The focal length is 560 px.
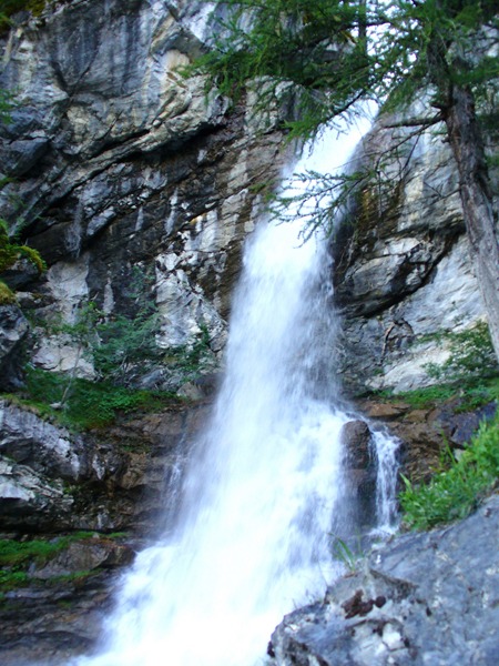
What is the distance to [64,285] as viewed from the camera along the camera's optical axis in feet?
44.2

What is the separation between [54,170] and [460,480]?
11.9 meters

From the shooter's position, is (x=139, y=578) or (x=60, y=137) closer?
(x=139, y=578)

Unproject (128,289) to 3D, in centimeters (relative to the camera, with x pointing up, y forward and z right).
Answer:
(105, 1342, -291)

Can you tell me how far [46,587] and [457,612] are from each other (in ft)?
18.8

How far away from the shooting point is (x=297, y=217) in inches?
316

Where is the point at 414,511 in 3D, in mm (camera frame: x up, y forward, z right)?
(-1366, 4293, 1264)

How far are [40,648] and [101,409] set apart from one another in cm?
480

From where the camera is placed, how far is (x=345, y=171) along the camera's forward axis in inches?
503

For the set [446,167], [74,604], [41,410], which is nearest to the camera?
[74,604]

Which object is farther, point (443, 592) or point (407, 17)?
point (407, 17)

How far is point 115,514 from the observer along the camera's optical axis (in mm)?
8781

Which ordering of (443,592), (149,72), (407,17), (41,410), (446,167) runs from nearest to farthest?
(443,592)
(407,17)
(41,410)
(446,167)
(149,72)

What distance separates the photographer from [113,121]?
42.8 feet

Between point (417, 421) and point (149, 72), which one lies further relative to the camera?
point (149, 72)

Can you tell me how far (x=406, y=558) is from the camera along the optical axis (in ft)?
13.0

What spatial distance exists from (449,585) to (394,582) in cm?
38

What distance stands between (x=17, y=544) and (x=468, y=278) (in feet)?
29.6

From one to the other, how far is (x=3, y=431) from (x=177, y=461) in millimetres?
2812

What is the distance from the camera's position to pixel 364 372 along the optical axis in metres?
11.6

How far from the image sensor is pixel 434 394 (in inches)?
392

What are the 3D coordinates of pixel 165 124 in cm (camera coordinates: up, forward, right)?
(484, 1302, -195)

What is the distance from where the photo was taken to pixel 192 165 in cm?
1345
